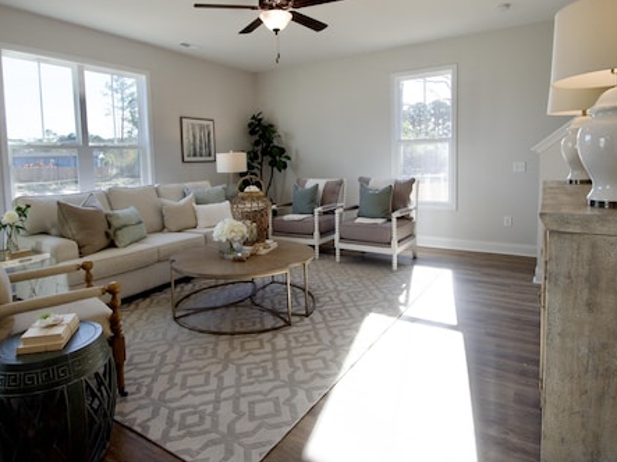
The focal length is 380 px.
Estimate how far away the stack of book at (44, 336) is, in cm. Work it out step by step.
Edge pixels: (21, 336), (77, 330)
True size ≈ 22.5 cm
Size in pixels = √((77 - 21)² + (336 - 330)²) = 56 px
Distance = focal length × true size / size in pixels = 380 × 22.5 / 56 = 152.7 cm
